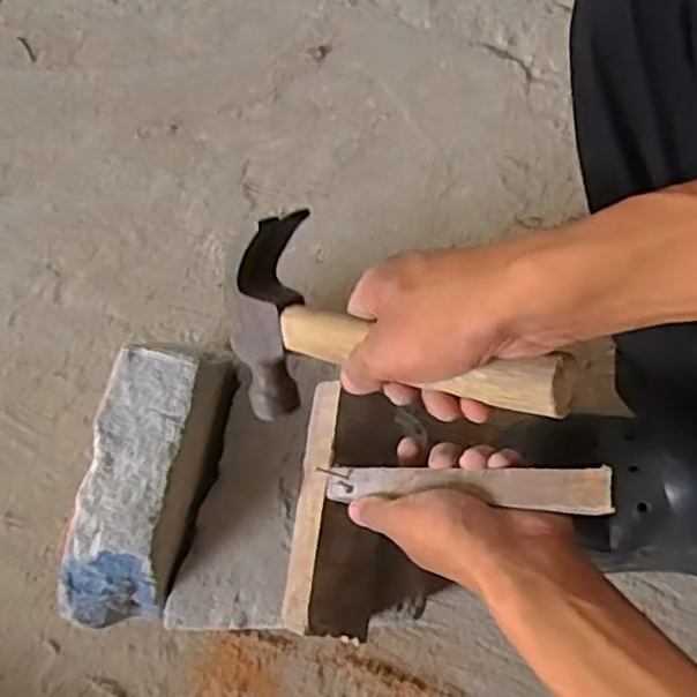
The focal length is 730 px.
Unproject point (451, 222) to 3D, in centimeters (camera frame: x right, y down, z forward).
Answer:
(9.3, -11.4, 65.6)

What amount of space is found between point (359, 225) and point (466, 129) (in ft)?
0.44

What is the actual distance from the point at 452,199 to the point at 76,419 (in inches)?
15.06

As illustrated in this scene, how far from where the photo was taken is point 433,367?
308mm

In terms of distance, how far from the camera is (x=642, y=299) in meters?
0.28

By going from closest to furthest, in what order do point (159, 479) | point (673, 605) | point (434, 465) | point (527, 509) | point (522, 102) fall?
point (527, 509) → point (434, 465) → point (159, 479) → point (673, 605) → point (522, 102)

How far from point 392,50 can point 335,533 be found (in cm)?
45.3

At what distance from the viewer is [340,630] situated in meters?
0.48

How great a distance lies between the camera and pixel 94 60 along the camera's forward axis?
68.8 cm

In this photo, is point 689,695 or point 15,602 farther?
point 15,602

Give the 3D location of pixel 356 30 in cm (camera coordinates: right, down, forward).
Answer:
(0.7, -30.0, 68.6)

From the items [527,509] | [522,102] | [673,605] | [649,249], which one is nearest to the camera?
[649,249]

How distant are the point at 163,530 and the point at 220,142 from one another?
36.1 cm

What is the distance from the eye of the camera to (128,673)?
57.9cm

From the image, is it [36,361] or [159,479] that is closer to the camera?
[159,479]

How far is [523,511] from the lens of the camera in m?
0.38

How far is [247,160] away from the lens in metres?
0.67

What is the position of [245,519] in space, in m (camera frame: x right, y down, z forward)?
(-0.076, 0.126, 0.535)

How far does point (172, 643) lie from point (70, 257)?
341 millimetres

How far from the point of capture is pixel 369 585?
49.8 centimetres

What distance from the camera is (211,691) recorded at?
57.4 cm

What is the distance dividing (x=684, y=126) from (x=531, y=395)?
0.400ft

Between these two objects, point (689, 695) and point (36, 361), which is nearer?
point (689, 695)
